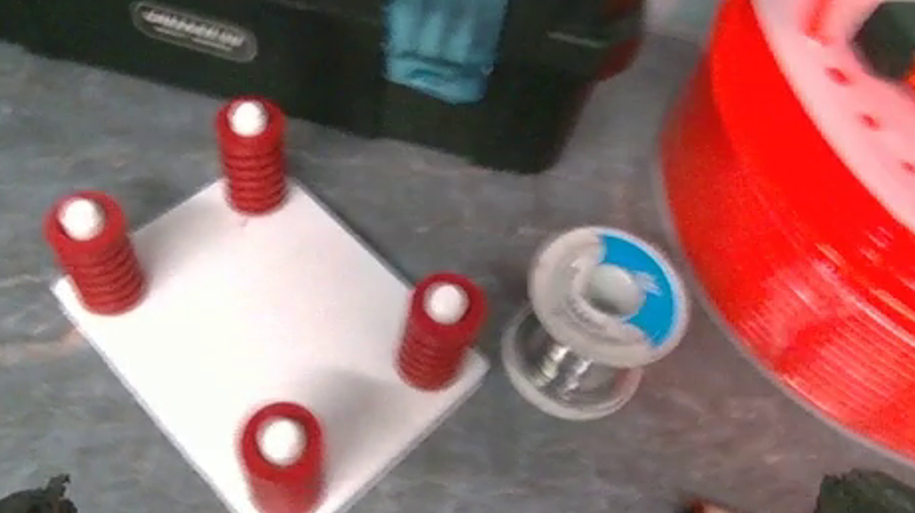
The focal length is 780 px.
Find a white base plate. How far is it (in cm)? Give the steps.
Position in the image: (267, 309)
Opposite edges: (163, 430), (367, 249)
Span in pixels = √((367 − 163)² + (430 − 249)²) = 273 px
Physical span ≈ 12.1 cm
Distance = focal length × physical span ÷ span in pixels = 780 × 12.1 ÷ 273 = 34.6 cm
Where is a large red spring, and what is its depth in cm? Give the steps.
Position in the image: (249, 124)
Opposite edges: (222, 157), (284, 154)
Span in pixels = √((284 − 222)² + (157 − 154)²) = 62 px
Physical span ≈ 2.7 cm
Distance = focal length × physical span ÷ span in pixels = 780 × 2.7 ÷ 62 = 34.0 cm
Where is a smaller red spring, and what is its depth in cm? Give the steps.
Position in the image: (86, 223)
Opposite edges: (65, 269), (129, 237)
Span in pixels = √((129 − 65)² + (269 − 237)²) = 72 px
Physical span ≈ 2.7 cm
Distance = focal length × physical span ÷ span in pixels = 780 × 2.7 ÷ 72 = 29.2 cm
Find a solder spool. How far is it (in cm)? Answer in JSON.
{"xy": [607, 313], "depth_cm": 31.2}
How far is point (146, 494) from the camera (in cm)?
31.2
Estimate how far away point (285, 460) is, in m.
0.254
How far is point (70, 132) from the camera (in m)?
0.405
